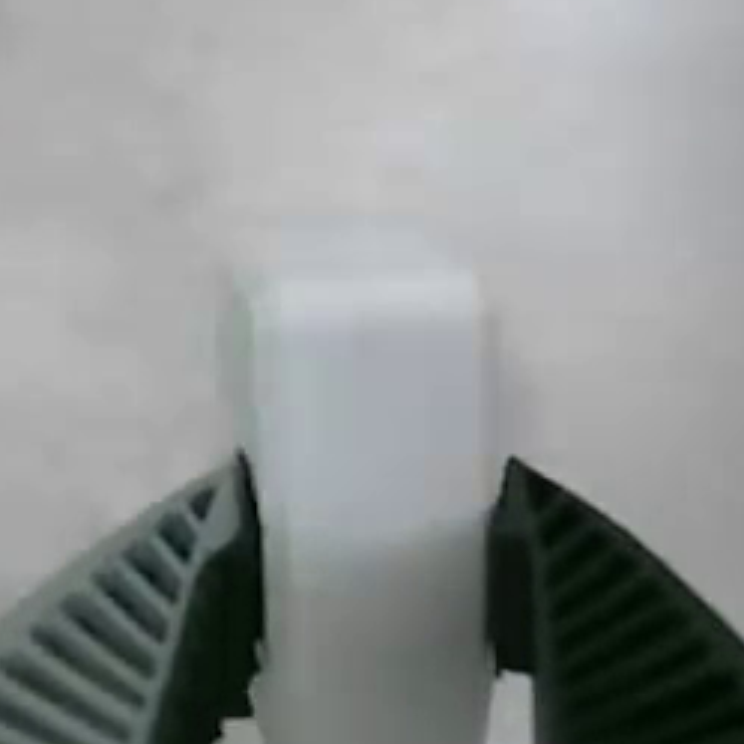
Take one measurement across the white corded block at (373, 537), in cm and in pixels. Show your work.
True size: about 1.9 cm
Edge pixels: (265, 547), (485, 528)
Apparent size = sqrt((485 - 265)^2 + (547 - 528)^2) = 221 px
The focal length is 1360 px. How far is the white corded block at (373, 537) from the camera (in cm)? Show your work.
Distance = focal length * true size / apparent size = 1360 * 1.9 / 221 = 11.7 cm
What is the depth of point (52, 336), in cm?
13.6
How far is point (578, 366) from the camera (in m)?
0.138
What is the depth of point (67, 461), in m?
0.143
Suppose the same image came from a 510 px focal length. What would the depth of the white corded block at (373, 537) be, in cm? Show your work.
Distance = focal length * true size / apparent size = 510 * 1.9 / 221 = 4.4 cm
